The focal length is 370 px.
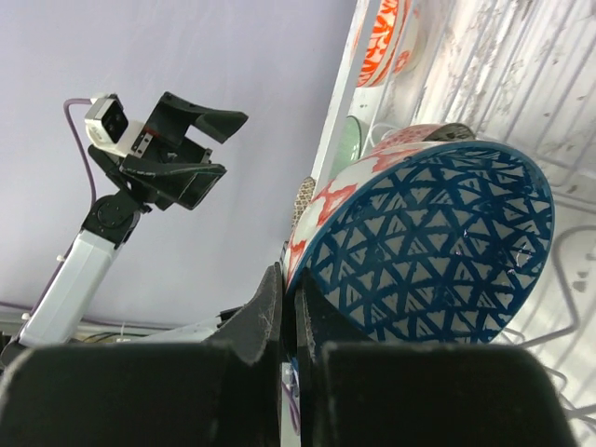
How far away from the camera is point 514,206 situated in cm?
16.2

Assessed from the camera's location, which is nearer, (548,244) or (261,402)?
(261,402)

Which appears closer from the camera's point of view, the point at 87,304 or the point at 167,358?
the point at 167,358

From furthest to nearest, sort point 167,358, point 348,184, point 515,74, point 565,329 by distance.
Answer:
point 515,74, point 565,329, point 348,184, point 167,358

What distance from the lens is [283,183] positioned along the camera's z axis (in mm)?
850

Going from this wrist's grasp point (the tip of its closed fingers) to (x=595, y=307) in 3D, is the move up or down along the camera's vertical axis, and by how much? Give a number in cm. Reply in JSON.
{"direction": "down", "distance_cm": 2.6}

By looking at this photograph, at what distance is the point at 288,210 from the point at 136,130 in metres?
0.461

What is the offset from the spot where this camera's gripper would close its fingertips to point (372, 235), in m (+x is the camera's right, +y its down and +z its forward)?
(0.039, -0.016, 0.026)

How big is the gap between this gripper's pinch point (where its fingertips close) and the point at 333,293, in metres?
0.030

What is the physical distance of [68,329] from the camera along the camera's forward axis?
0.519 metres

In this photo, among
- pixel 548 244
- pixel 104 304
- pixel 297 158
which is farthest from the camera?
pixel 104 304

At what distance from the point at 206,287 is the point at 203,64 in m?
0.520

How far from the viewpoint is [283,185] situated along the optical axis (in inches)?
33.54

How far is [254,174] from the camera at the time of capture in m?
0.827

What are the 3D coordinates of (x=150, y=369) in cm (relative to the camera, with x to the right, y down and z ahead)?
(-1.3, 1.3, 3.3)

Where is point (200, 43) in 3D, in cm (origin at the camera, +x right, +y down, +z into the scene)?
(-18.5, -34.9, 69.7)

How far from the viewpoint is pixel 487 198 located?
0.165m

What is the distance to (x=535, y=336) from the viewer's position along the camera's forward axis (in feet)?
0.767

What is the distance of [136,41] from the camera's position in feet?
2.215

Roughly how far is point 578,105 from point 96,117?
45.6 cm

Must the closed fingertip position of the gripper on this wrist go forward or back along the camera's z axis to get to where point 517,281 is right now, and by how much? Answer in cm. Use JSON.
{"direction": "forward", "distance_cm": 2.0}

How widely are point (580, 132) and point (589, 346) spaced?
12.9 cm

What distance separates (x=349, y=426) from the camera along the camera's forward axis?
0.030 metres

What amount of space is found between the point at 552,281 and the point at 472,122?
157mm

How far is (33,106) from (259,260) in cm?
56.6

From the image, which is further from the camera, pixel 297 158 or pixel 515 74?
pixel 297 158

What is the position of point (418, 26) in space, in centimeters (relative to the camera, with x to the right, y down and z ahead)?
(13.5, -21.9, 39.9)
